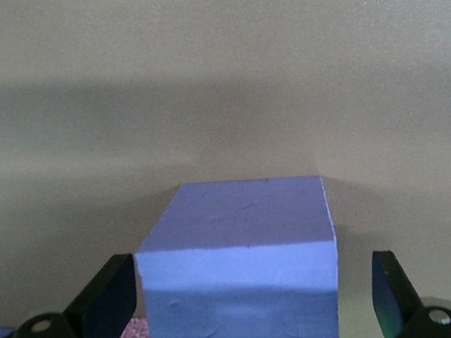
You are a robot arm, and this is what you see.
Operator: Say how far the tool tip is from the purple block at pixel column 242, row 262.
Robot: The purple block at pixel column 242, row 262 is 5.3 cm away.
